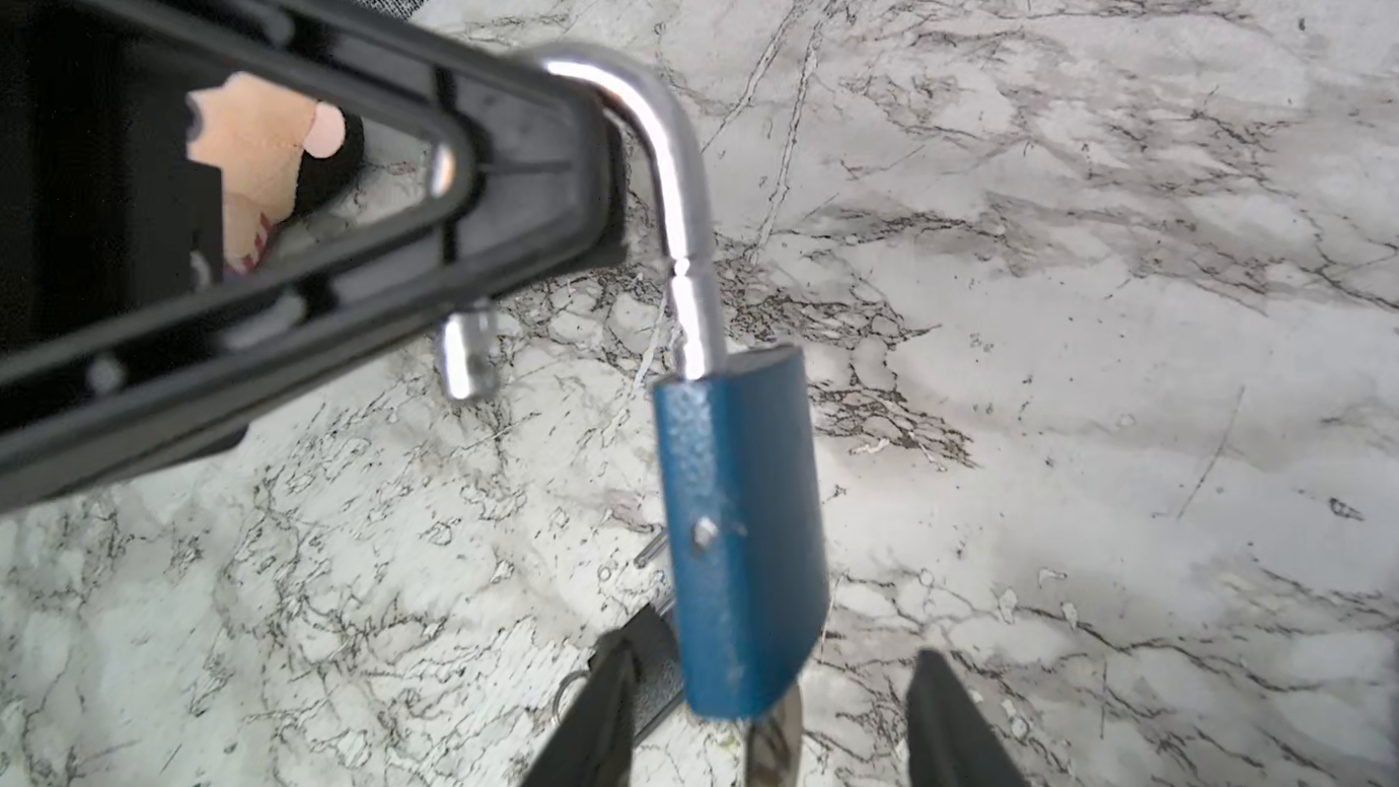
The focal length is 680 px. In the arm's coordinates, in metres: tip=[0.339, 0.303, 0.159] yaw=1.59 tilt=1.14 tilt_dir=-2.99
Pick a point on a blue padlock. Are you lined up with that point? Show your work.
Blue padlock: pixel (741, 537)
Going straight down, the gripper lands at: (769, 689)
Gap right in the image ≈ 0.007 m (as if seen from straight overhead; perspective puts the point's pixel left of the landing spot)
Gap up in the image ≈ 0.008 m
Image right, in the arm's axes = (cos(yaw), sin(yaw)) = (cos(1.59), sin(1.59)) = (-0.019, 1.000)
Image up, in the arm's axes = (-sin(yaw), cos(yaw)) = (-1.000, -0.019)
Move = gap right × image right + gap up × image up = 0.007 × (-0.019, 1.000) + 0.008 × (-1.000, -0.019) = (-0.008, 0.007) m
Target = tip + move = (0.339, 0.303) + (-0.008, 0.007) = (0.331, 0.310) m
Length of the move = √((-0.008)² + 0.007²) = 0.011 m
Lined up (within 0.02 m)? 0.011 < 0.02, so yes
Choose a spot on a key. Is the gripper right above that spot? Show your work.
Key: pixel (774, 759)
Going straight down, the gripper lands at: (769, 689)
Gap right in the image ≈ 0.003 m
Gap up in the image ≈ -0.008 m
Image right, in the arm's axes = (cos(yaw), sin(yaw)) = (cos(1.59), sin(1.59)) = (-0.019, 1.000)
Image up, in the arm's axes = (-sin(yaw), cos(yaw)) = (-1.000, -0.019)
Move = gap right × image right + gap up × image up = 0.003 × (-0.019, 1.000) + (-0.008) × (-1.000, -0.019) = (0.008, 0.003) m
Target = tip + move = (0.339, 0.303) + (0.008, 0.003) = (0.347, 0.306) m
Length of the move = √(0.008² + 0.003²) = 0.009 m
Lined up (within 0.02 m)? 0.009 < 0.02, so yes
